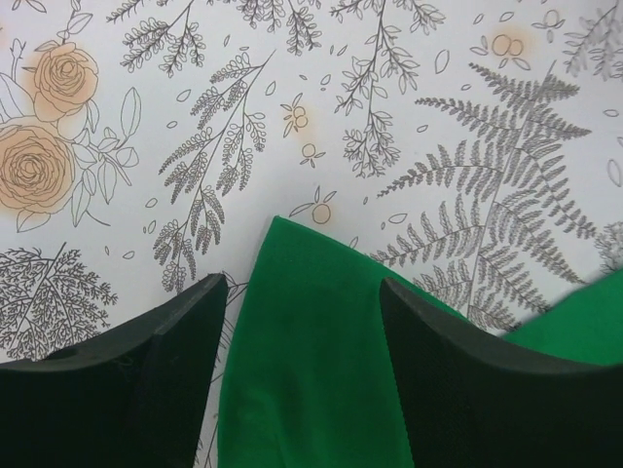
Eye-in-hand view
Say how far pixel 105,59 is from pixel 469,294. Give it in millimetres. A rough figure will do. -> 187
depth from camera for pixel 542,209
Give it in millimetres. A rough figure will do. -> 168
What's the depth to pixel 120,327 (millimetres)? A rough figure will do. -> 92
